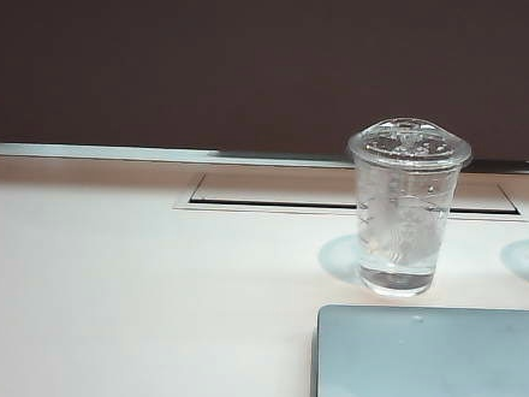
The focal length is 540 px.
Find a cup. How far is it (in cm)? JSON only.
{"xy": [410, 160], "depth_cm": 39.7}
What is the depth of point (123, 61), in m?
0.67
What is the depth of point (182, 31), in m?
0.65
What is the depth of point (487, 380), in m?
0.34
